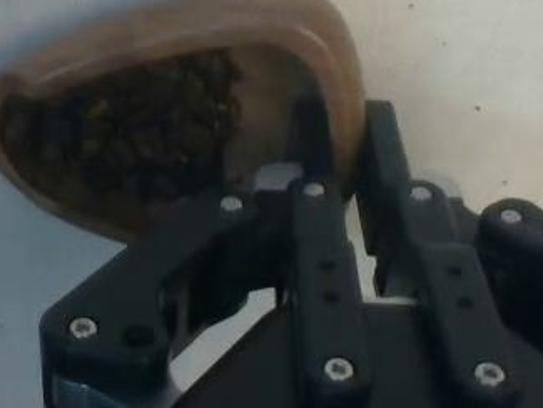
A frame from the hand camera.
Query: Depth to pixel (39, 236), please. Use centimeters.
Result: Approx. 29.0 centimeters
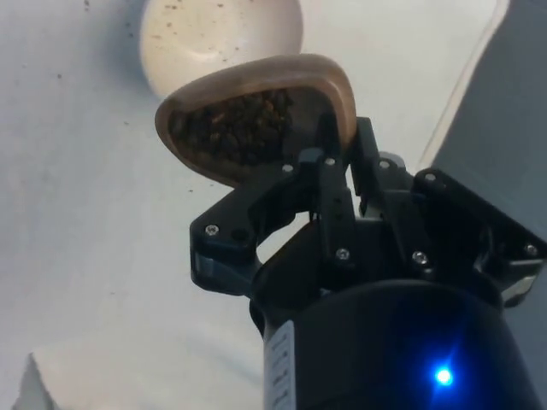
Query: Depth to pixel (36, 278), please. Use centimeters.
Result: Approx. 48.5 centimeters
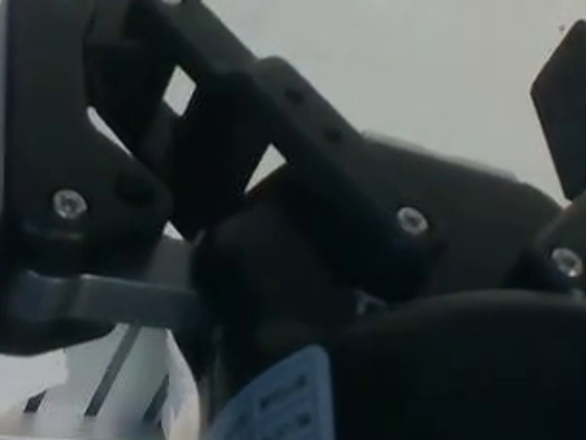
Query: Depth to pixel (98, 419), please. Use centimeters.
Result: Approx. 75.0 centimeters
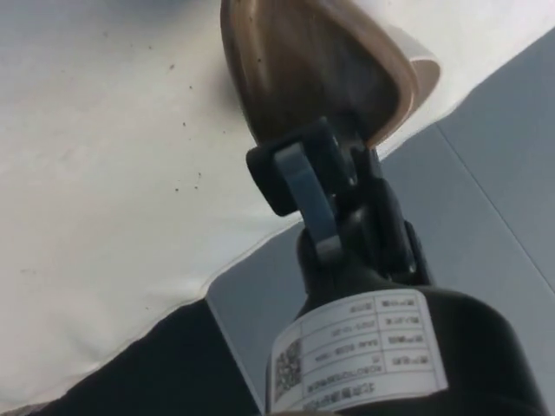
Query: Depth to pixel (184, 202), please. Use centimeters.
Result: Approx. 45.3 centimeters
